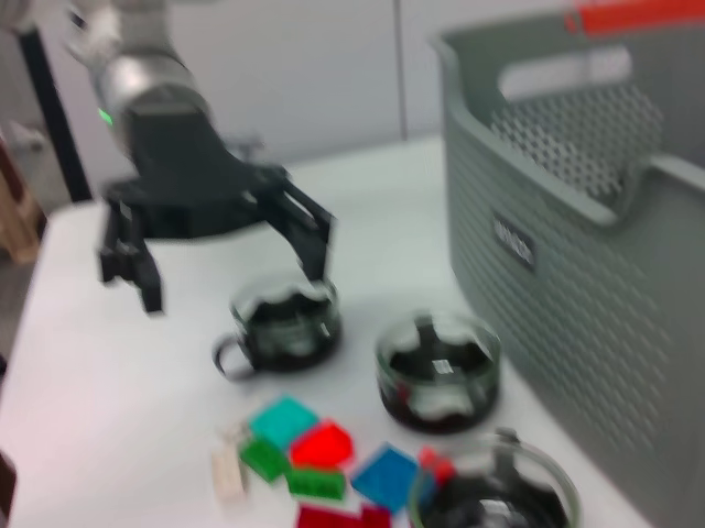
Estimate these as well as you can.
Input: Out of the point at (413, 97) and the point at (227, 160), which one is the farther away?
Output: the point at (413, 97)
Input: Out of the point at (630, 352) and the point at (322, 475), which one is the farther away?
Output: the point at (322, 475)
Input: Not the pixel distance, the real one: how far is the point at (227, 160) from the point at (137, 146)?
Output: around 0.050 m
